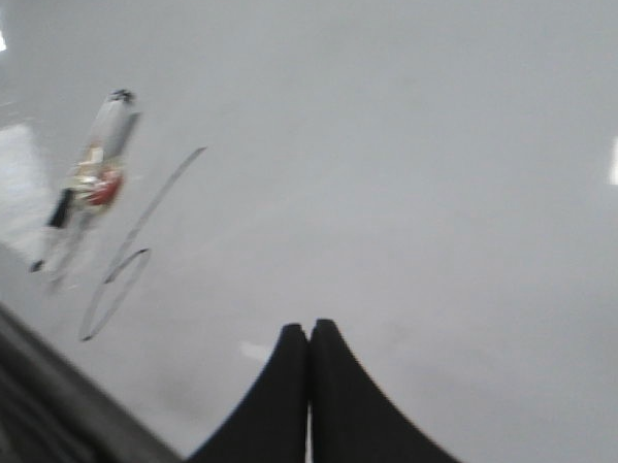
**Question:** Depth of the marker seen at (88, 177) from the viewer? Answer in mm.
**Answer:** Its depth is about 364 millimeters.

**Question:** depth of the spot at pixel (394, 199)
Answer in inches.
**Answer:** That's 9.8 inches.

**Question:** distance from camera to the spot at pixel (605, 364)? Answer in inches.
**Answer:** About 6.8 inches from the camera.

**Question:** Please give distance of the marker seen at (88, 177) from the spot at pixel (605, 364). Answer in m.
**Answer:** I'd say 0.332 meters.

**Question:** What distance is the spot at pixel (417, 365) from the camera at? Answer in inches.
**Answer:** 8.3 inches.

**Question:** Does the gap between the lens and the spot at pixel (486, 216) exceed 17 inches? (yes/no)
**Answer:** No.

